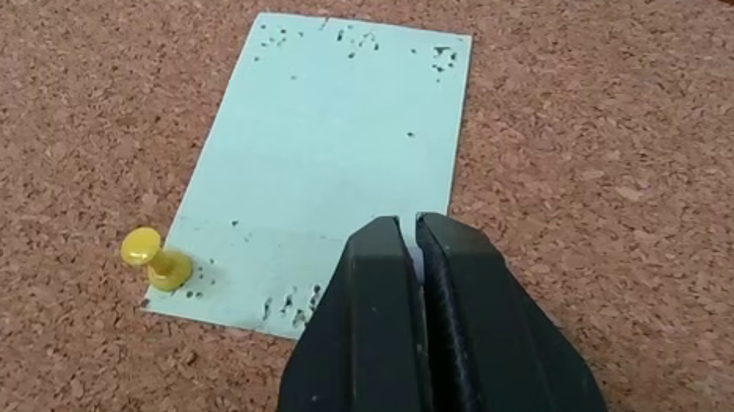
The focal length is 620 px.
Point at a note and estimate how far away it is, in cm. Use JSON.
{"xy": [323, 166], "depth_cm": 12.5}
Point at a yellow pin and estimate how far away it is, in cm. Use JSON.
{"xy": [156, 259], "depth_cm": 10.3}
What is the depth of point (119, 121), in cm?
13.3
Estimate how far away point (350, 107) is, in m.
0.133
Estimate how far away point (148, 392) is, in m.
0.102
